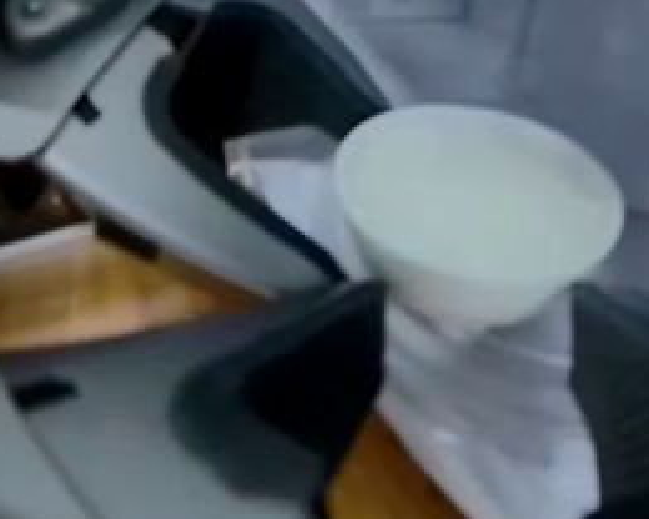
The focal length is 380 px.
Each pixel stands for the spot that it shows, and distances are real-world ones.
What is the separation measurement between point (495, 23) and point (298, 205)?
23.8 cm

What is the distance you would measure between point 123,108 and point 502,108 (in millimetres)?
269

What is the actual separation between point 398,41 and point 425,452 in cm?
26.2

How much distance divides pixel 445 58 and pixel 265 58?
7.76 inches

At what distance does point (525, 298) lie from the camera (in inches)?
3.69

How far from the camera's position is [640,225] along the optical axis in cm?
16.0

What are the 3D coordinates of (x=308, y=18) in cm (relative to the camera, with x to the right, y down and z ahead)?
(-1.3, -9.6, 13.9)

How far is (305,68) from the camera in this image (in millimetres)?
142

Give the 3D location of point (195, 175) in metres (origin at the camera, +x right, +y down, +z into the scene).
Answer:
(-0.034, -0.020, 0.102)

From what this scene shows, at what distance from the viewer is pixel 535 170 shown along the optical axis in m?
0.10

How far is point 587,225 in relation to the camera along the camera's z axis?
0.09 metres

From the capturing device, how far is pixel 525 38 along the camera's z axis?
10.26 inches

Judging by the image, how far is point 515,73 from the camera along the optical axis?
281 millimetres

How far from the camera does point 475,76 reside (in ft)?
0.92

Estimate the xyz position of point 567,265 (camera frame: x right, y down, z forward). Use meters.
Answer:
(0.063, 0.006, 0.089)

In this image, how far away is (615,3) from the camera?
0.577 feet

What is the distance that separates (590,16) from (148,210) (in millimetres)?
320

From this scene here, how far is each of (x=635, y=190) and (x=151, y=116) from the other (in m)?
0.24
